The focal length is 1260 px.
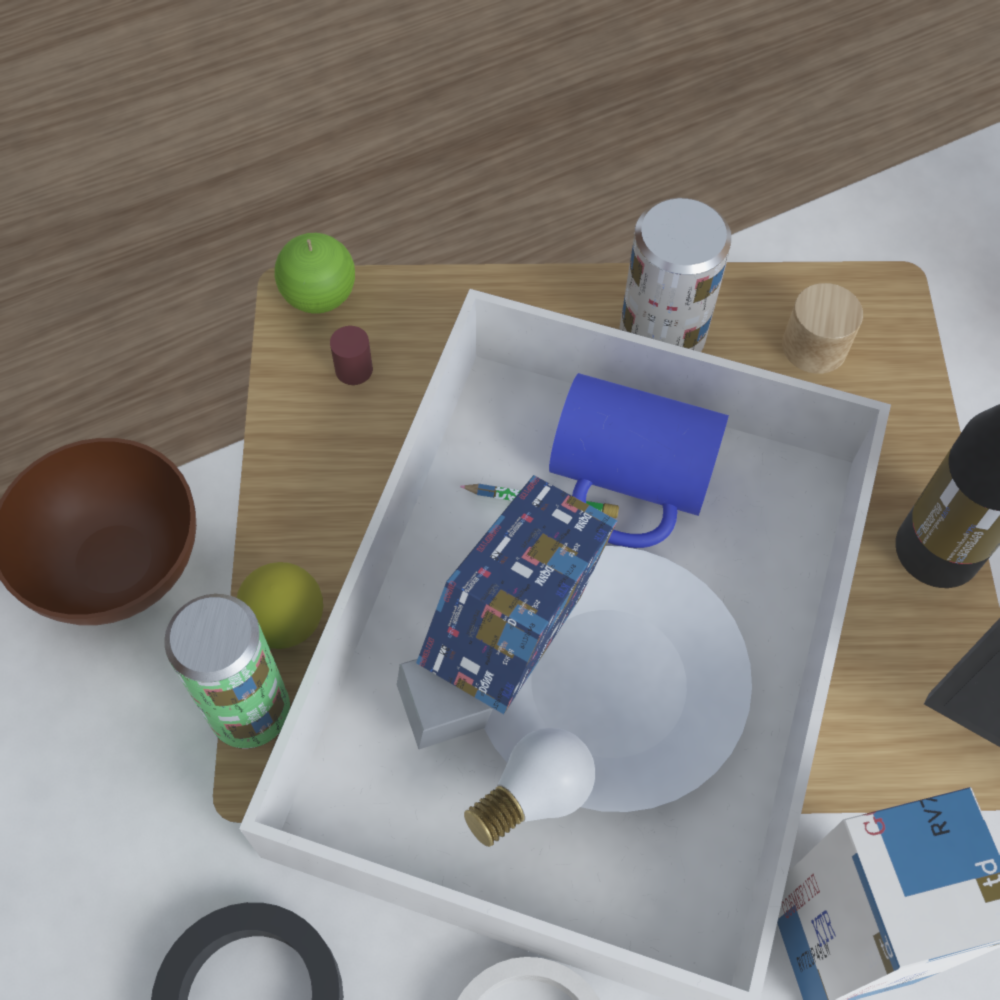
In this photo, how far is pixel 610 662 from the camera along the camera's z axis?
2.733 ft

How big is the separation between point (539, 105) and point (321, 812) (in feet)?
4.726

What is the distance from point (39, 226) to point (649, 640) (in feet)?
4.461

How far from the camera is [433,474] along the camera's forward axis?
90.3cm

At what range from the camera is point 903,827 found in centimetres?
60.5

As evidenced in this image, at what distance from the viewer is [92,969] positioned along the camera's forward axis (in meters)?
0.748

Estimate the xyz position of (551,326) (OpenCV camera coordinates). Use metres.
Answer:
(0.036, -0.122, 0.887)

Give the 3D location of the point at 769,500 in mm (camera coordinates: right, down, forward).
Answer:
(192, 0, 896)

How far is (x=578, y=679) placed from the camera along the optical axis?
2.714ft

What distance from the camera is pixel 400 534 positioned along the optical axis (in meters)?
0.872

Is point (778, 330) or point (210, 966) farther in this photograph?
point (778, 330)

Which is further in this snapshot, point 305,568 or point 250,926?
point 305,568

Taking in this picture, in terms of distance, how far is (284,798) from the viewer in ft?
2.518

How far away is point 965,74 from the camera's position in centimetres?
200.7

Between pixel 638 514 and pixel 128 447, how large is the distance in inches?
13.96

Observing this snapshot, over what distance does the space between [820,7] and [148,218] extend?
114.0cm

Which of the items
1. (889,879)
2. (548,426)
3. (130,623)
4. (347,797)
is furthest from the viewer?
(548,426)
